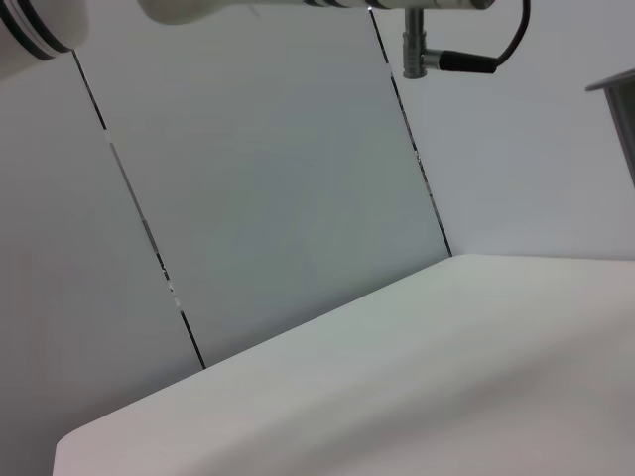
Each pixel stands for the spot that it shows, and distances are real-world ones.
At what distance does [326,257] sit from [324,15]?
0.333 m

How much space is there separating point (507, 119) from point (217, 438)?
18.78 inches

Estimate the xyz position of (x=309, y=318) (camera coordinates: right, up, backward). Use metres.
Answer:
(-0.021, -0.111, -0.836)

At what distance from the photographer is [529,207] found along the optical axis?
2.400 feet

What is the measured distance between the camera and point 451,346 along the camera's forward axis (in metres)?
0.578

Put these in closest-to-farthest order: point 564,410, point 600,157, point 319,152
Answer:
point 564,410 → point 600,157 → point 319,152

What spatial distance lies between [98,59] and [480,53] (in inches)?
18.02

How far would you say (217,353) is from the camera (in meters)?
0.798

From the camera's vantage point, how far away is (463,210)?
2.767 feet

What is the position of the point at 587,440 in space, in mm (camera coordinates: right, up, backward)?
(161, -123, -371)

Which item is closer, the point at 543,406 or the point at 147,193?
the point at 543,406

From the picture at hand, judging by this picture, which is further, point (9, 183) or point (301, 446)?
point (9, 183)

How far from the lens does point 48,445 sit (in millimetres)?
734

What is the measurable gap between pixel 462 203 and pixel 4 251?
23.07 inches

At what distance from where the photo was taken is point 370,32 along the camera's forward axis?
2.799 feet

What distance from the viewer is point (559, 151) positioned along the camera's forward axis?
2.174 ft

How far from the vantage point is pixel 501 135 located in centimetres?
72.8

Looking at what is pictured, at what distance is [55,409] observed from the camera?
0.736 meters

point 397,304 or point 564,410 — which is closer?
point 564,410

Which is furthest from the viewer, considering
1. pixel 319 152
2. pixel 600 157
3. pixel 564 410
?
pixel 319 152

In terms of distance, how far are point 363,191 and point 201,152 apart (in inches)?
9.19

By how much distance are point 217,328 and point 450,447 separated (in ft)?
1.466

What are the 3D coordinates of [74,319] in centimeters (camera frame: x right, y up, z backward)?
(-30.5, -9.9, -74.0)
